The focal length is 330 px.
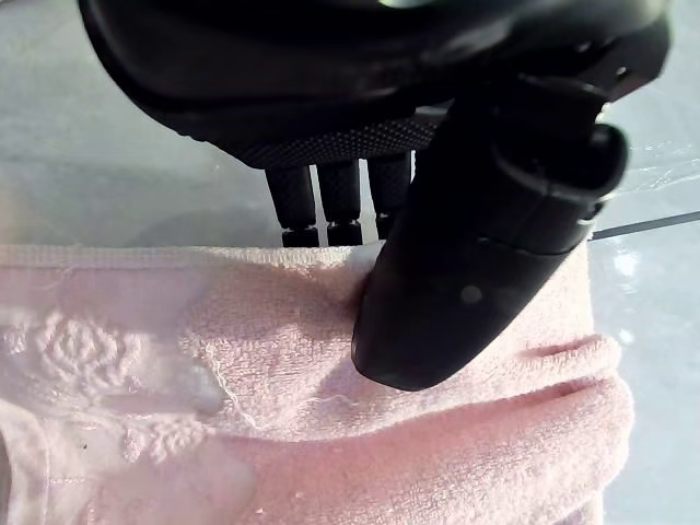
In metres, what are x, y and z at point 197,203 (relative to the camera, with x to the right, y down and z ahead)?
(-0.119, -0.052, 0.238)

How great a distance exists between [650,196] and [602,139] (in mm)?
289

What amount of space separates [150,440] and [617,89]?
0.658 ft

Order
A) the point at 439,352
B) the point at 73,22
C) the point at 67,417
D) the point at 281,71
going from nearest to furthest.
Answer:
the point at 281,71
the point at 439,352
the point at 67,417
the point at 73,22

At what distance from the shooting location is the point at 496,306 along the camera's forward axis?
64 millimetres

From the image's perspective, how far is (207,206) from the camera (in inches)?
9.39

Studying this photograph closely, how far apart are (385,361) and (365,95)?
2.43 inches

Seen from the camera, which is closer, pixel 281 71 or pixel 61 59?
pixel 281 71

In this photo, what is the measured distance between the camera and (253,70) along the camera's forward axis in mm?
44

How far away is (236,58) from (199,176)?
8.73 inches

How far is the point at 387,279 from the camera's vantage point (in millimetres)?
72

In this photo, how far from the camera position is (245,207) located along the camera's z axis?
0.241 meters

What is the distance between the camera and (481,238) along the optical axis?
5.4 cm

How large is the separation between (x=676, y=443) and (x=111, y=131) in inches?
19.60

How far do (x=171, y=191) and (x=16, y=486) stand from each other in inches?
7.11

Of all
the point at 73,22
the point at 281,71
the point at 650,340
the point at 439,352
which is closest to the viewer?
the point at 281,71

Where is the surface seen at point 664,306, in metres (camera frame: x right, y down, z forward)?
(0.241, 0.024, 0.270)

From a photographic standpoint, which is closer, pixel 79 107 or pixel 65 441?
pixel 65 441

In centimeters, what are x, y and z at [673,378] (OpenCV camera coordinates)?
(25.3, 8.4, 27.5)

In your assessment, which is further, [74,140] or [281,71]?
[74,140]

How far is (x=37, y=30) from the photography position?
8.47 inches

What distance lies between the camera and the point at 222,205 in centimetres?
23.9

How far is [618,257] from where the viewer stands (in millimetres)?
267
